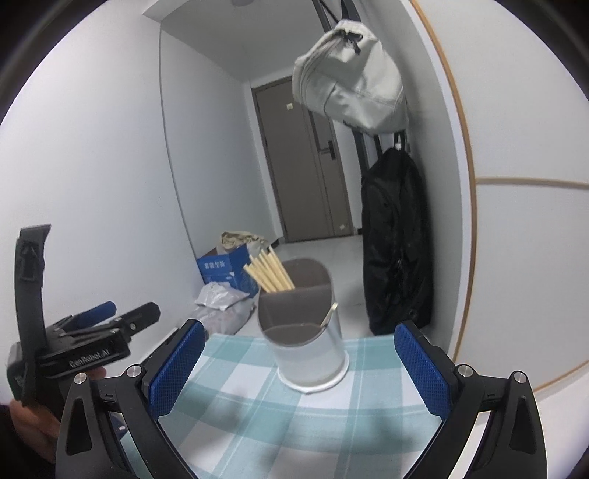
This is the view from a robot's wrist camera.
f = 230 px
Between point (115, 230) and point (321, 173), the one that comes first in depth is point (115, 230).
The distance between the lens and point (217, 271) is 1.41 meters.
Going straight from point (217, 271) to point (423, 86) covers 1.43 meters.
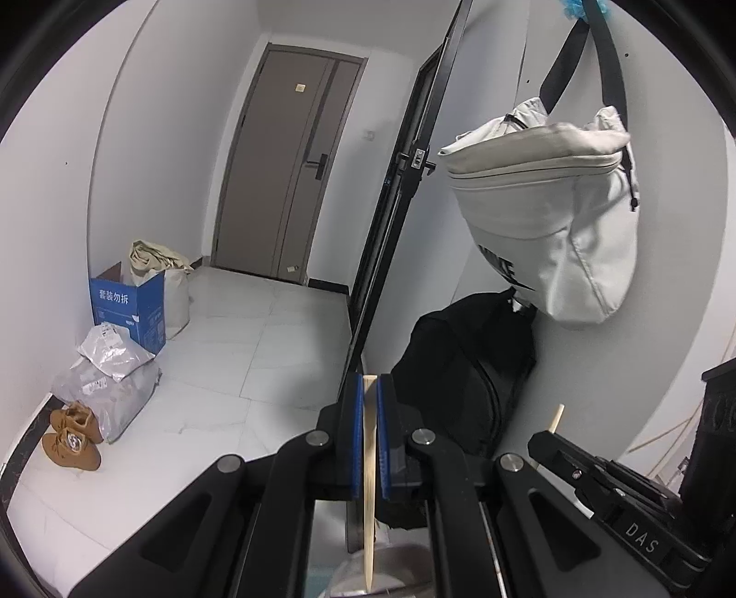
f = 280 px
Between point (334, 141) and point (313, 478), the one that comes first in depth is point (313, 478).
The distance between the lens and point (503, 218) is 0.22 meters.
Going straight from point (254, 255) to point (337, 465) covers 2.38 meters.
